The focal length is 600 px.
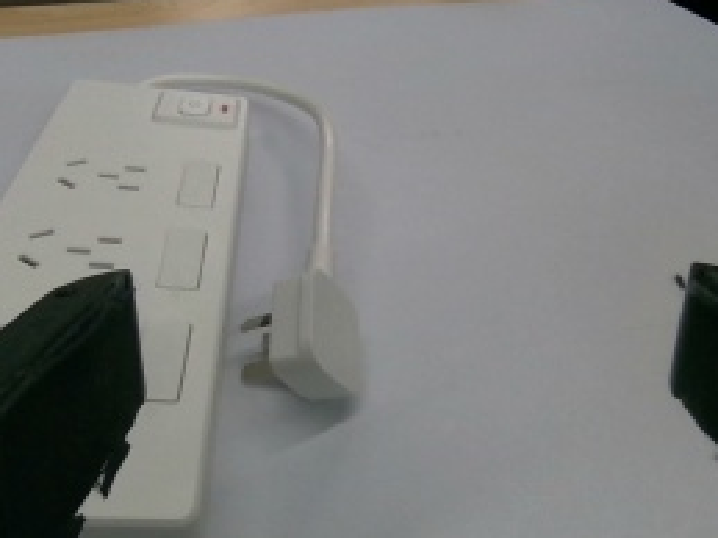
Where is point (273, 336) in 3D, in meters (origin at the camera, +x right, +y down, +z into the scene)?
(-0.027, 0.021, 0.189)

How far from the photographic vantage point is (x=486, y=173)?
33.3 cm

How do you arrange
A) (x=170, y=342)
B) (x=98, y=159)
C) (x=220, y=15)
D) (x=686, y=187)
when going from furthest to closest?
(x=220, y=15) → (x=686, y=187) → (x=98, y=159) → (x=170, y=342)

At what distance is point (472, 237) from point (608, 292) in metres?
0.066

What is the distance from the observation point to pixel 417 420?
0.210 m

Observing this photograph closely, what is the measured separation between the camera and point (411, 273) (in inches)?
10.40

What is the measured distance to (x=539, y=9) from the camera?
54.7 centimetres

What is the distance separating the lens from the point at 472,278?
0.878ft

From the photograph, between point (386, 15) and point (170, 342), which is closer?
point (170, 342)

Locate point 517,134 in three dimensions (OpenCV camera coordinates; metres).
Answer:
(0.096, -0.082, 0.369)

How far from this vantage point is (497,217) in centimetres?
30.4

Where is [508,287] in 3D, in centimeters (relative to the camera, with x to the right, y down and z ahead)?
(6.6, 0.8, 26.8)

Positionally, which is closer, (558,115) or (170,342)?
(170,342)

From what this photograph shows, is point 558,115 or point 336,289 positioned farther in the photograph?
point 558,115

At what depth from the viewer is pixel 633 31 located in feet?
1.790

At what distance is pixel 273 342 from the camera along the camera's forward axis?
0.188m

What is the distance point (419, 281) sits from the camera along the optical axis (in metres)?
0.261

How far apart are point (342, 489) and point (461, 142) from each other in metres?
0.226

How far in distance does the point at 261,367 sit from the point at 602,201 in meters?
0.218

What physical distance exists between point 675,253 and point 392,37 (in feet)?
0.831

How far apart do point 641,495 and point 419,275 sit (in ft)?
0.380

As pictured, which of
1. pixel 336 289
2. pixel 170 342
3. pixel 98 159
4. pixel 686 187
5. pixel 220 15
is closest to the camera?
pixel 170 342
